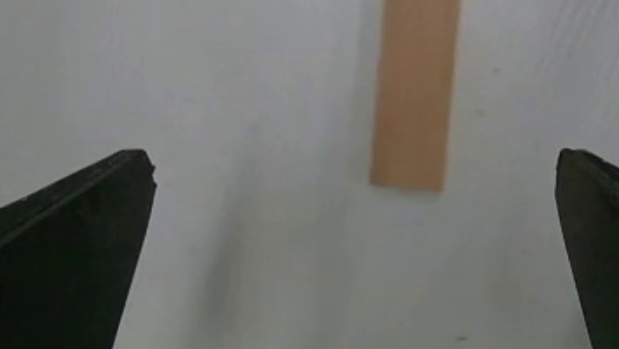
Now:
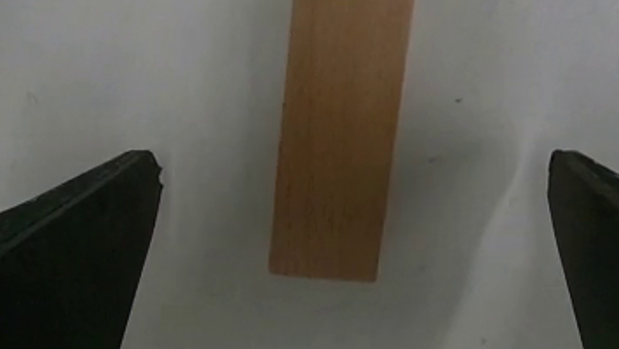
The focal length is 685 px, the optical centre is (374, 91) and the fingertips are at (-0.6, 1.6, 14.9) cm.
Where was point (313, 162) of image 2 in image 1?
[396, 107]
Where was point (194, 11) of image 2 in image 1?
[321, 13]
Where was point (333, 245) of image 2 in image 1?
[411, 161]
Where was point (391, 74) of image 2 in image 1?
[447, 46]
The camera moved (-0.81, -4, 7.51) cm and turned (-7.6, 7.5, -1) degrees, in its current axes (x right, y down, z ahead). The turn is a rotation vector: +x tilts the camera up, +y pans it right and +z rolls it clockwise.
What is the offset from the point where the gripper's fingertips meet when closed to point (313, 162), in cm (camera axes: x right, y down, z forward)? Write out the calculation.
In image 1: (396, 107)
Lens distortion: small
With the camera's turn undone = (396, 107) rotated by (7.6, -7.5, 1) degrees = (306, 15)
Shift in y = 15 - 162 = -147 px
Pixels from centre = 15 - 91 = -76 px
Depth = (focal length · move down - pixels from centre · move ahead) / shift = (685 · (-4) - (-76) · 7.51) / (-147) = (-2740 - (-570.76)) / (-147) = -2169.24 / (-147) = 14.8 cm
Right of the camera = (x - centre x) · depth / focal length = (313 - 374) · 14.8 / 685 = -1.3 cm
Down from the camera = (y - centre y) · depth / focal length = (162 - 91) · 14.8 / 685 = 1.5 cm
From the fingertips = (right, down, depth) - fingertips = (-1.3, 1.5, 14.8) - (-0.6, 1.6, 14.9) = (-0.7, -0.1, -0.1) cm
Between the fingers? yes
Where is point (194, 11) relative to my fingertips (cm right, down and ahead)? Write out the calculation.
In image 1: (321, 13)
Lens distortion: small
With the camera's turn undone = (321, 13) rotated by (7.6, -7.5, 1) degrees = (229, -85)
Shift in y = -85 - 11 = -96 px
Pixels from centre = -85 - 91 = -176 px
Depth = (focal length · move down - pixels from centre · move ahead) / shift = (685 · (-4) - (-176) · 7.51) / (-96) = (-2740 - (-1321.76)) / (-96) = -1418.24 / (-96) = 14.8 cm
Right of the camera = (x - centre x) · depth / focal length = (194 - 374) · 14.8 / 685 = -3.9 cm
Down from the camera = (y - centre y) · depth / focal length = (11 - 91) · 14.8 / 685 = -1.7 cm
From the fingertips = (right, down, depth) - fingertips = (-3.9, -1.7, 14.8) - (-0.6, 1.6, 14.9) = (-3.3, -3.3, -0.1) cm
Between the fingers? no
